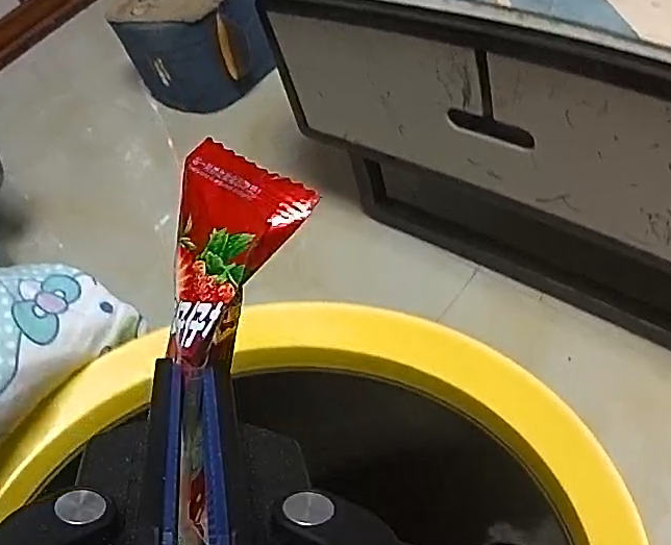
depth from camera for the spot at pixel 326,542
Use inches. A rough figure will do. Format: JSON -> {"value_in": 3}
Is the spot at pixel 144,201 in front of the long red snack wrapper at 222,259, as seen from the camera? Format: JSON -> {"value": false}
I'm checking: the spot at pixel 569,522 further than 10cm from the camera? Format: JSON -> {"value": true}
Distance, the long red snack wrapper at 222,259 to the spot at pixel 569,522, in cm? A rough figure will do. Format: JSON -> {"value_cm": 15}
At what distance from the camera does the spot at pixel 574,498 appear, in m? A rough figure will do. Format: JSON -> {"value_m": 0.19}
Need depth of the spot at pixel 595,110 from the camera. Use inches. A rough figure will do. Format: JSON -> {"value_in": 21}
